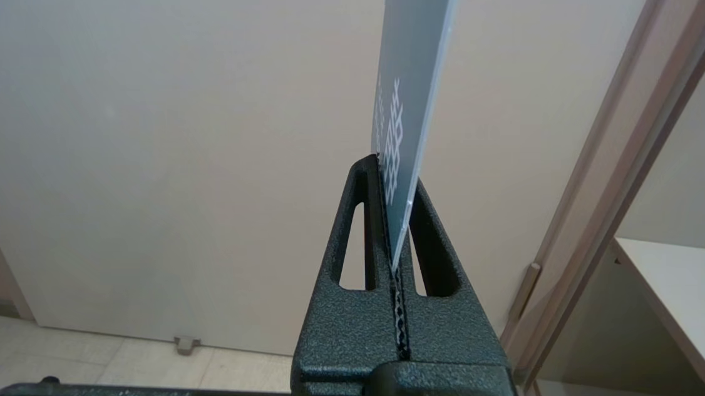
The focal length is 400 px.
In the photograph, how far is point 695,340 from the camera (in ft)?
1.595

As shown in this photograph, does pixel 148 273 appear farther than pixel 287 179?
Yes

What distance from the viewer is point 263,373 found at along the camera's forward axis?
2.492ft

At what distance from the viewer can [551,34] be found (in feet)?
1.513

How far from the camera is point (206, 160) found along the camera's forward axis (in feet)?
1.887

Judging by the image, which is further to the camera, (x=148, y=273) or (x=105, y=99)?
(x=148, y=273)

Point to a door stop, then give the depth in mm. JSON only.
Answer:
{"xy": [185, 343], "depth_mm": 777}

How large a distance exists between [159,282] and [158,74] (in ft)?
1.269

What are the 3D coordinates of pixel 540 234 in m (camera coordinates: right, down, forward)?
(0.289, 0.057, 0.632)

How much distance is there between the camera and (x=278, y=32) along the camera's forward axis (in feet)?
1.544

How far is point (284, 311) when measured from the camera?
2.403 ft

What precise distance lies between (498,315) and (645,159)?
0.354 metres

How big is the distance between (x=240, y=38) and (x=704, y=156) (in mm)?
606

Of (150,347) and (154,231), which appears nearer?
(154,231)

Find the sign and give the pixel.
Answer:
(412, 71)

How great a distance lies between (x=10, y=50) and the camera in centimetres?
51.3

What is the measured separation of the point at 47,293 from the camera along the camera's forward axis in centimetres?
77.5

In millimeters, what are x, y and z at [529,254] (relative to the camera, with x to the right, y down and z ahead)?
(282, 91, 657)

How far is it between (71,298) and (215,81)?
570mm
